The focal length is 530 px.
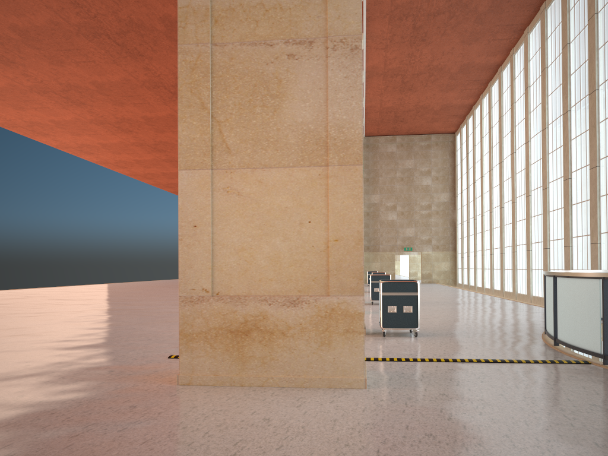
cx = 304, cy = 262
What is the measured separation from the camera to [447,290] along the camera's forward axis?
4227 centimetres

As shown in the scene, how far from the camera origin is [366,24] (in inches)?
1311

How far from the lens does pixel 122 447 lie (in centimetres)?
559

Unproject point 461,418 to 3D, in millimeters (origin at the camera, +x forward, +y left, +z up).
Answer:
(6599, -1972, -1957)

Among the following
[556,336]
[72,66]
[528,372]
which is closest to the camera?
[528,372]

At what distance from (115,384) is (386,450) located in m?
5.11

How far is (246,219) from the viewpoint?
8530 millimetres

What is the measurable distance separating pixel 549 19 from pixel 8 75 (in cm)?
3925

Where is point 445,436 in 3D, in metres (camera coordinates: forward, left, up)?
(5.91, -1.59, -1.95)

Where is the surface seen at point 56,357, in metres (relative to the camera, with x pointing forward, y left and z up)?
(11.41, 5.37, -2.06)

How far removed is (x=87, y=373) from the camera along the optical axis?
9.62 meters

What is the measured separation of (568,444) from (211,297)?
5.42m

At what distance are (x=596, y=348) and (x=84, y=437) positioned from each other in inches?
366

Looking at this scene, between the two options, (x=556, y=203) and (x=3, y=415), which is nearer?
(x=3, y=415)

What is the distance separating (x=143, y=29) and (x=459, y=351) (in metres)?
31.1

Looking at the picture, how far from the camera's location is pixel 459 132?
191 ft

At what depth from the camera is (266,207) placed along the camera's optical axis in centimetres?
849

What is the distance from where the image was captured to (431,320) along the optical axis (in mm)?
18565

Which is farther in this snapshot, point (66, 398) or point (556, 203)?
point (556, 203)

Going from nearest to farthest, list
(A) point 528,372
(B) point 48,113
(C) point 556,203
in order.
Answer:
(A) point 528,372, (C) point 556,203, (B) point 48,113

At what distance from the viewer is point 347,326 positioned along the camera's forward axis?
327 inches

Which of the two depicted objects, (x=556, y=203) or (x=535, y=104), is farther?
(x=535, y=104)

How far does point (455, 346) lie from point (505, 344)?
1362 millimetres
